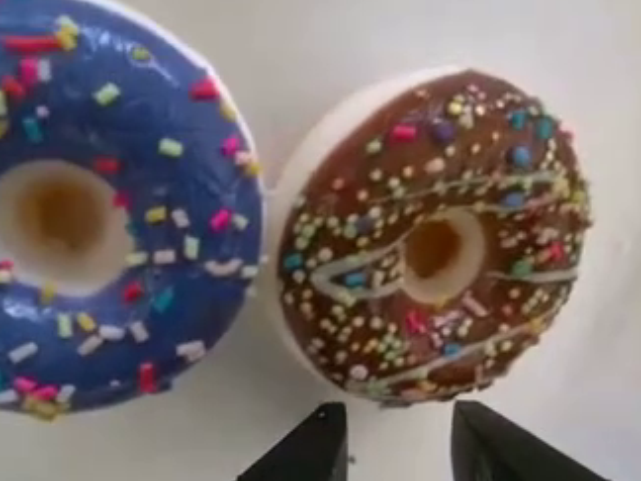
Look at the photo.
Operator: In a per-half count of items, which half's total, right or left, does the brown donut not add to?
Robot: left
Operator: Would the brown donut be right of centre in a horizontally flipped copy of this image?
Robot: no
